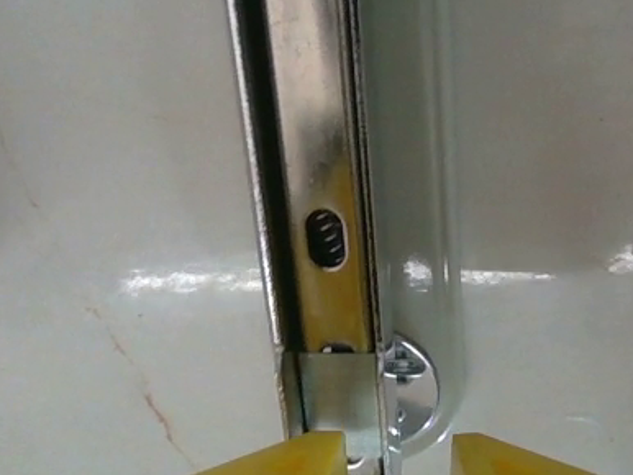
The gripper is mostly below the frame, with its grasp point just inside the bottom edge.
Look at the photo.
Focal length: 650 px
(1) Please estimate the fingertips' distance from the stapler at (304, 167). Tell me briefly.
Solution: roughly 1.8 in
